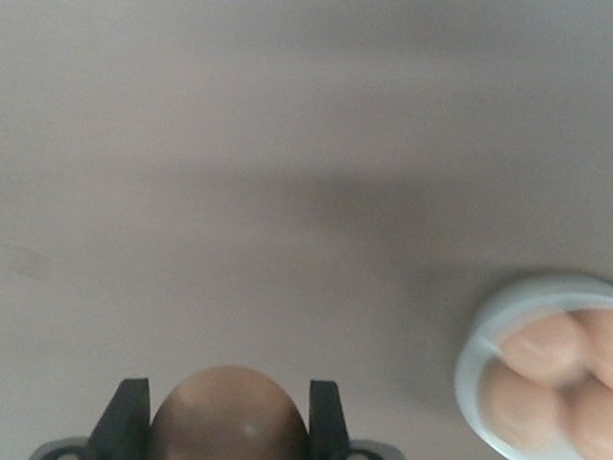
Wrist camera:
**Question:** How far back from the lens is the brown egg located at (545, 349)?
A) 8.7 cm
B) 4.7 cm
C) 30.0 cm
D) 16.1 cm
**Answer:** C)

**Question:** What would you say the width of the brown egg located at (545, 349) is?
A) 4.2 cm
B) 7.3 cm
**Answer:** A)

